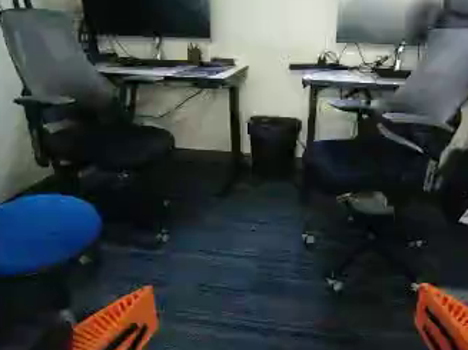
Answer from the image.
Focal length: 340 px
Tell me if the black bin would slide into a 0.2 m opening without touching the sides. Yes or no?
no

